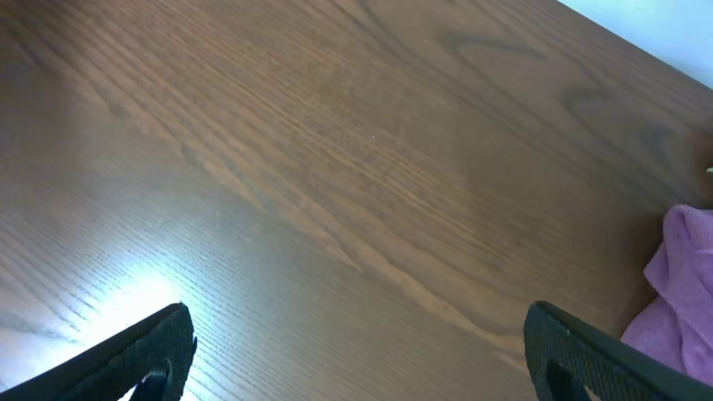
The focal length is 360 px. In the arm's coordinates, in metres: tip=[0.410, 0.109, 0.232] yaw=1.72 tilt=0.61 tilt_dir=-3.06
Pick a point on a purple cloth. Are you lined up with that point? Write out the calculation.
Purple cloth: at (670, 332)
Going straight down, the gripper lands at: (341, 282)
Offset right in the picture ≈ 0.295 m
Offset up in the picture ≈ -0.041 m
Picture right, in the arm's axes = (cos(yaw), sin(yaw)) = (cos(1.72), sin(1.72)) = (-0.149, 0.989)
Picture up, in the arm's axes = (-sin(yaw), cos(yaw)) = (-0.989, -0.149)
Move = offset right * picture right + offset up * picture up = 0.295 * (-0.149, 0.989) + (-0.041) * (-0.989, -0.149) = (-0.003, 0.298) m
New position = tip + move = (0.410, 0.109) + (-0.003, 0.298) = (0.407, 0.407) m
Distance to move = sqrt((-0.003)^2 + 0.298^2) = 0.298 m
Lined up (within 0.02 m)? 0.298 >= 0.02, so no
